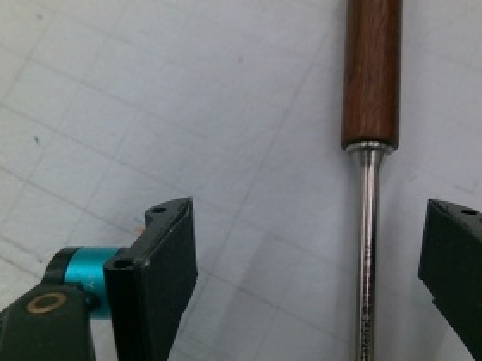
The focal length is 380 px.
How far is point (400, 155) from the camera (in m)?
0.120
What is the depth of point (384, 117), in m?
0.108
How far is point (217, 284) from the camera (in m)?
0.117
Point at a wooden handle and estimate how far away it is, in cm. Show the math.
Location: (372, 83)
Opposite edges: (345, 73), (400, 74)
Size in pixels = sqrt((400 - 345)^2 + (74 - 73)^2) = 55 px
Actual size ≈ 1.6 cm
Distance from the camera = focal length * actual size / size in pixels = 380 * 1.6 / 55 = 11.1 cm
